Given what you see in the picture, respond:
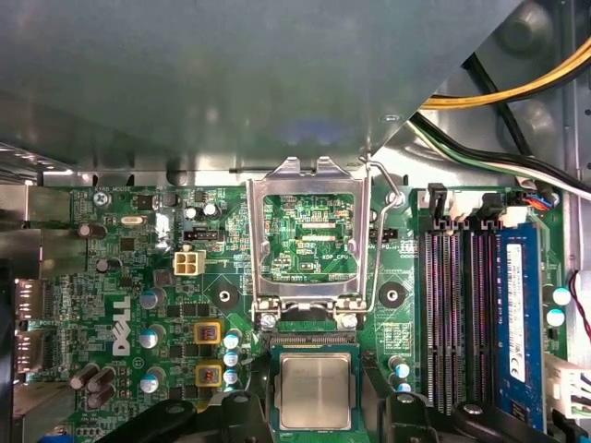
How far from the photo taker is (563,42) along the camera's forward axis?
18.2 cm

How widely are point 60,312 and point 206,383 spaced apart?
74mm

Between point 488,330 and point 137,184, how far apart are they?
175mm

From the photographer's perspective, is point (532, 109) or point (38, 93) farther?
point (532, 109)

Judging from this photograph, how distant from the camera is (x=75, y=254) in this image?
0.156m

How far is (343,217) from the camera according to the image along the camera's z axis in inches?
6.61

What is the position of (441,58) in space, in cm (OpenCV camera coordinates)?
(2.7, -3.1, 6.8)

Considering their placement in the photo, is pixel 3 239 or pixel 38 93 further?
pixel 3 239

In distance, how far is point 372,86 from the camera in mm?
80

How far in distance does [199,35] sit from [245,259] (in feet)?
0.381

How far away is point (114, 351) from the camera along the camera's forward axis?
0.536 feet

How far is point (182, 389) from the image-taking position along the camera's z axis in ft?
0.534

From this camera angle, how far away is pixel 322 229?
16.7 cm

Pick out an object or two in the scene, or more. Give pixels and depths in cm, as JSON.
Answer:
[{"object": "cpu", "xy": [315, 390], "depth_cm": 15.2}]

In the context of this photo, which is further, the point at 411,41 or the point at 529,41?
the point at 529,41

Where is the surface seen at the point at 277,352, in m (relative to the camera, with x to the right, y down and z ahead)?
(-0.008, 0.054, 0.156)

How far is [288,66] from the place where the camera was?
72mm

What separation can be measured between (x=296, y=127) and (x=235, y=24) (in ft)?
0.176
